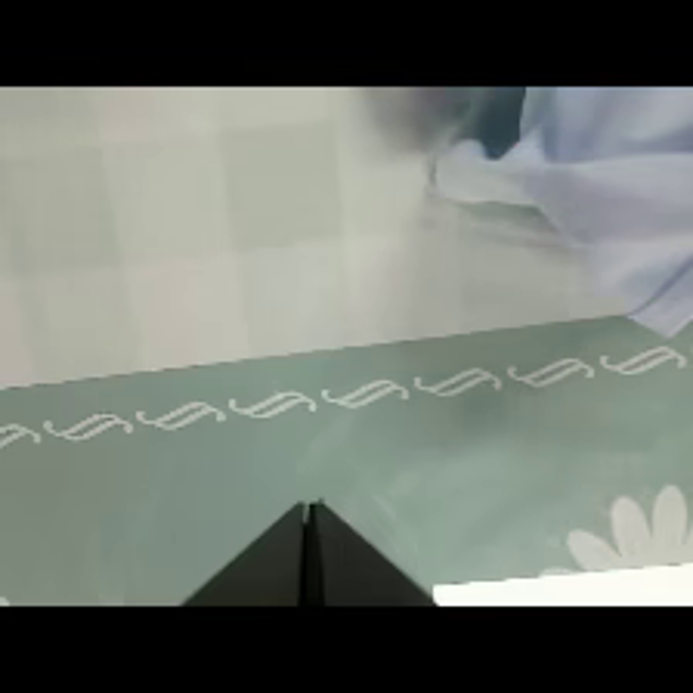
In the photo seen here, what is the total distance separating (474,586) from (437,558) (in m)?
0.022

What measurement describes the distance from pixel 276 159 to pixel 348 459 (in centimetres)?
12.1

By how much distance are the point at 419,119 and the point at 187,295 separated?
10.5 cm

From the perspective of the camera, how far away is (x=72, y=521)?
29.5cm

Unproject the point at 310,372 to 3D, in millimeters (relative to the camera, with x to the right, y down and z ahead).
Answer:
(4, -5, 279)

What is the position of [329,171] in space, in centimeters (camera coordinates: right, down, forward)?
(1.0, -7.7, 25.5)

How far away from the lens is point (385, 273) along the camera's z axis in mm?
267

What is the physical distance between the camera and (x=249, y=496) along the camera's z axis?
295 mm

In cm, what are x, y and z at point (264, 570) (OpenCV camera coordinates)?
(-0.8, 3.9, 14.7)

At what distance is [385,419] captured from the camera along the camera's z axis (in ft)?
0.936

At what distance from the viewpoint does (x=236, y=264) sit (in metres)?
0.265

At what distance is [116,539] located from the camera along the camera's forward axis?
0.979 ft

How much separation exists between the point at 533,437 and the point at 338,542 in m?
0.153

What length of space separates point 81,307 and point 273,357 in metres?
0.075

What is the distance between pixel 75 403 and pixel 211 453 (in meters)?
0.057

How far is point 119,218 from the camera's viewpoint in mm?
258

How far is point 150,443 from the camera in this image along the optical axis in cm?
28.6

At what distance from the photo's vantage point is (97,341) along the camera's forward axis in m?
0.272
